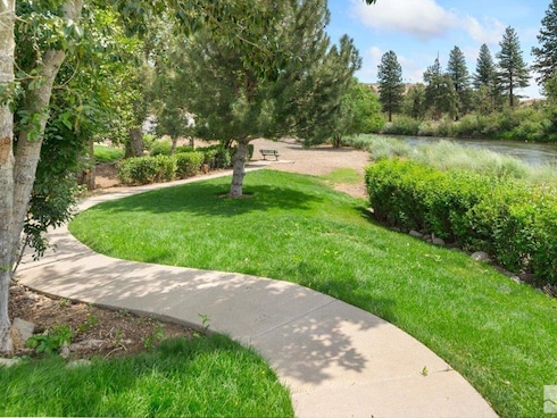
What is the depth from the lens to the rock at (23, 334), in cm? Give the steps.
Opposite edges: (20, 318), (20, 347)
True span across the view ~ 22.7 cm
Apparent span = 347 - 318 = 29 px
Focal length ~ 390 px
Distance = focal length * true span / apparent span = 390 * 22.7 / 29 = 305.3 cm
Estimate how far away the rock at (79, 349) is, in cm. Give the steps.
Opposite edges: (60, 352), (105, 343)
True span across the view ~ 34.3 cm
Apparent span = sqrt((105 - 60)**2 + (352 - 343)**2) = 46 px
Distance = focal length * true span / apparent span = 390 * 34.3 / 46 = 290.8 cm
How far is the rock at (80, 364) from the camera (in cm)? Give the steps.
Opposite edges: (65, 365), (91, 361)
True span across the view ~ 16.4 cm
Apparent span = sqrt((91 - 65)**2 + (365 - 361)**2) = 26 px
Distance = focal length * true span / apparent span = 390 * 16.4 / 26 = 246.0 cm
